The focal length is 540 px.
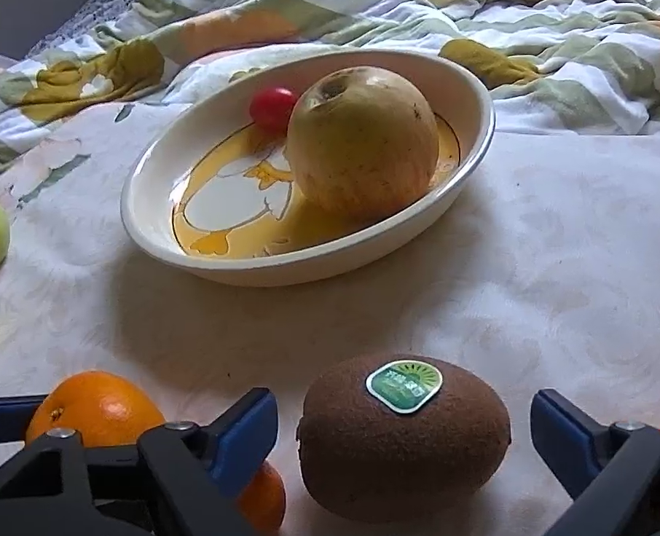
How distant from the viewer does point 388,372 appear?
134 mm

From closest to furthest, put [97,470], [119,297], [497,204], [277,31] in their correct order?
[97,470] < [497,204] < [119,297] < [277,31]

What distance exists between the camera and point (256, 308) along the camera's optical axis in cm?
23.6

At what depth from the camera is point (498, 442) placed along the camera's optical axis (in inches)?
4.87

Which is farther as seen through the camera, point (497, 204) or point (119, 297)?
point (119, 297)

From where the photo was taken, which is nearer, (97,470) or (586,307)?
(97,470)

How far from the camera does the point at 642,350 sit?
172 mm

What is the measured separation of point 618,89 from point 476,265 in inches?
18.58

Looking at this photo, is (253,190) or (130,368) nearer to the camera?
(130,368)

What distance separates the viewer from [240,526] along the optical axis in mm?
65

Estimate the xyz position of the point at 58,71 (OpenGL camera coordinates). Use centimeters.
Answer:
(-58.5, 40.9, -99.2)

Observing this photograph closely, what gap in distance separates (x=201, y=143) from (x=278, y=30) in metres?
0.670

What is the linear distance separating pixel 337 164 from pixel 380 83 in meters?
0.040

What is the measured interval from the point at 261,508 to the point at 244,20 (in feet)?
3.069

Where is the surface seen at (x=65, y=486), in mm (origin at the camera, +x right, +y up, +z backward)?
(-41, -32, -71)

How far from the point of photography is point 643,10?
710 millimetres

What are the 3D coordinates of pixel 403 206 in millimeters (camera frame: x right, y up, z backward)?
(32, 27, -234)

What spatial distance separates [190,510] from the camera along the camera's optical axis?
0.223 ft

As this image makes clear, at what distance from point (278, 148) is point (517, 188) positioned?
144mm

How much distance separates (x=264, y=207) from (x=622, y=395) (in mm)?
193

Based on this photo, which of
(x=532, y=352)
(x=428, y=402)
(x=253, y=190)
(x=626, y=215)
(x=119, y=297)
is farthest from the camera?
(x=253, y=190)

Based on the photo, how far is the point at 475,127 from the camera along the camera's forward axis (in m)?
0.251

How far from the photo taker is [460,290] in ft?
0.702
